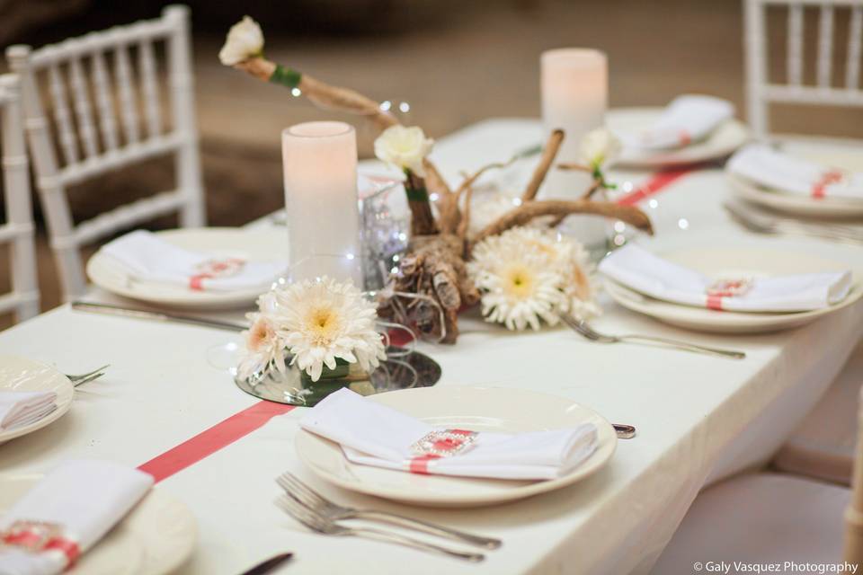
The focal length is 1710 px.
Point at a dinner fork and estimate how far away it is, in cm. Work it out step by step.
Pixel: (371, 514)
Edge pixels: (276, 482), (499, 546)
Span in pixels = √((499 - 276)² + (546 - 482)²) = 232 px
Physical span ≈ 18.2 cm
Distance = focal length × physical span / span in pixels = 1710 × 18.2 / 232 = 134.1 cm
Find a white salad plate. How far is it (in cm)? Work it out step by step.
Pixel: (474, 419)
Edge pixels: (306, 464), (611, 427)
Span in pixels = √((611 - 306)² + (464 - 427)²) = 307 px
Physical span ≈ 25.3 cm
Distance = focal length × physical span / span in pixels = 1710 × 25.3 / 307 = 140.9 cm
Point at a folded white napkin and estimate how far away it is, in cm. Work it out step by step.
Pixel: (480, 459)
Edge pixels: (299, 424), (582, 459)
Span in pixels = √((582 - 299)² + (459 - 424)²) = 285 px
Physical span ≈ 23.1 cm
Distance = focal length × physical span / span in pixels = 1710 × 23.1 / 285 = 138.6 cm
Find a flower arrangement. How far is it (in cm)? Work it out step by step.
Pixel: (450, 211)
Edge pixels: (224, 49), (591, 305)
Span in pixels = √((591 - 224)² + (305 - 49)²) = 447 px
Physical span ≈ 46.4 cm
Distance = focal length × physical span / span in pixels = 1710 × 46.4 / 447 = 177.5 cm
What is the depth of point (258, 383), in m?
1.60
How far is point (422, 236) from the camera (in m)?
1.77
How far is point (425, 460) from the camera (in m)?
1.38
